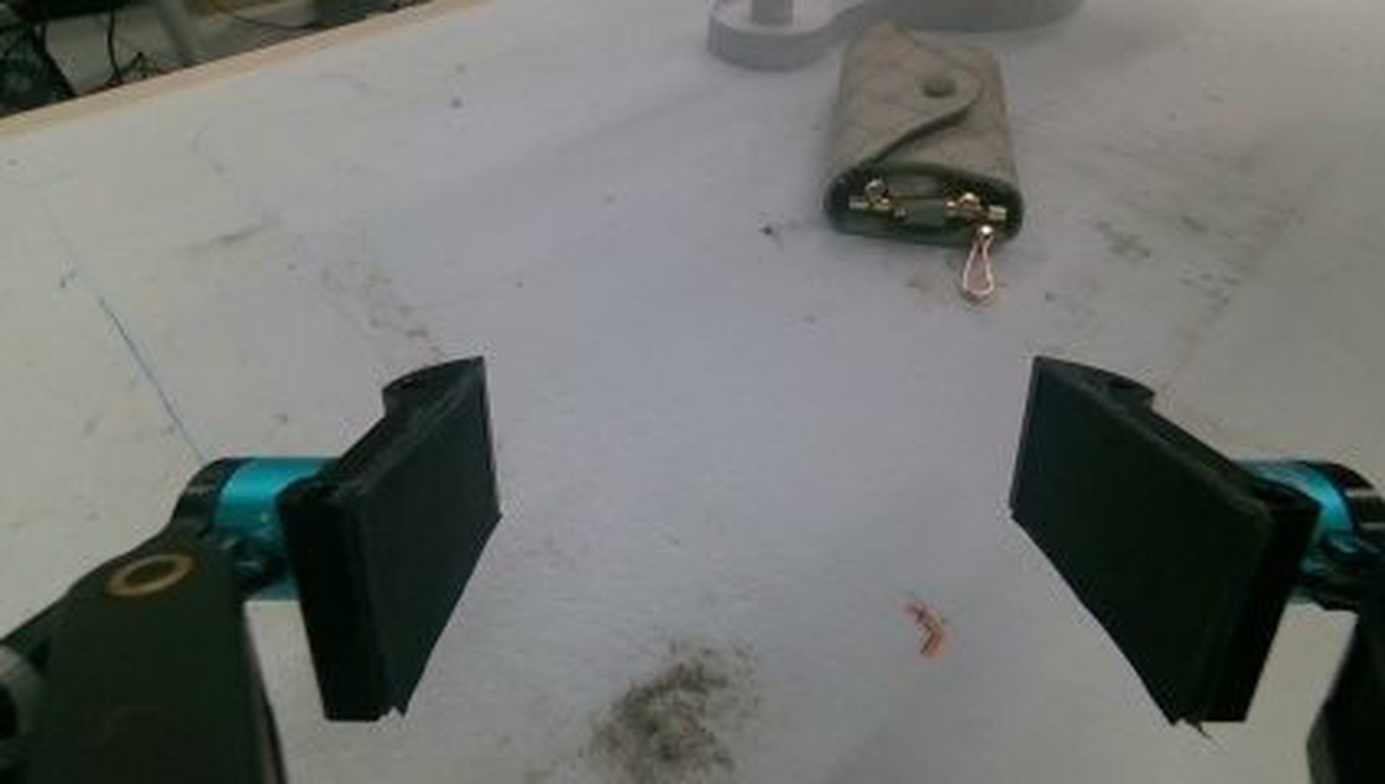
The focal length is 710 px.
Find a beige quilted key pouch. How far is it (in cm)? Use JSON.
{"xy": [926, 184], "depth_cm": 22.2}
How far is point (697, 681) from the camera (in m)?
0.137
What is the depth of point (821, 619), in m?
0.145
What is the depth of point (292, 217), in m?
0.241
